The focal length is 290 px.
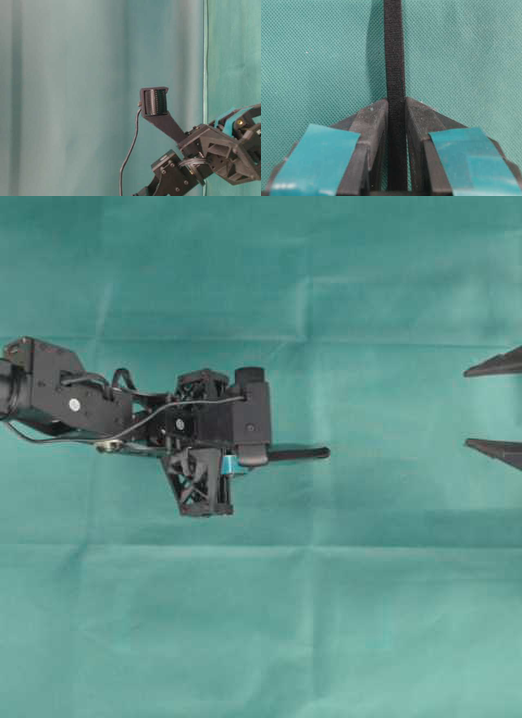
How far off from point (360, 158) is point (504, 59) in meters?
0.100

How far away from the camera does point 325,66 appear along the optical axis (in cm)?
13.7

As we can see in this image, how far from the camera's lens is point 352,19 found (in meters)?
0.139

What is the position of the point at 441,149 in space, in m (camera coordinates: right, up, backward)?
(0.014, -0.014, -0.079)

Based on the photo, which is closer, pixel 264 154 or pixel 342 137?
pixel 342 137

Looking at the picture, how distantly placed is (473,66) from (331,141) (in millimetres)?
88

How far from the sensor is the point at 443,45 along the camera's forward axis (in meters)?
0.141

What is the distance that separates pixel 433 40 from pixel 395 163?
0.212ft

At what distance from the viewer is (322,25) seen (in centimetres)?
13.9

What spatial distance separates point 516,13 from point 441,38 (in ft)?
0.134

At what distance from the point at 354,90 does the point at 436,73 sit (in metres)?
0.041

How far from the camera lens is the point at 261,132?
5.32 inches

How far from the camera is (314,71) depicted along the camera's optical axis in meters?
0.137

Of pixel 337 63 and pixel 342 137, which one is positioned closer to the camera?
pixel 342 137

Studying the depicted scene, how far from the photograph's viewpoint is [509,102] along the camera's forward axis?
0.142 meters

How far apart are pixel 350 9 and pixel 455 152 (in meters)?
0.094

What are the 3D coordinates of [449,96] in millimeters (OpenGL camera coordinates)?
(29, 1, -141)

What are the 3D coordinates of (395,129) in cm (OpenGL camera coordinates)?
(0.2, -1.6, -14.6)

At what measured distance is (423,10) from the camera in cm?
14.2

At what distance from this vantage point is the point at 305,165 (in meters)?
0.071

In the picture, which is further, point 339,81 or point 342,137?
point 339,81
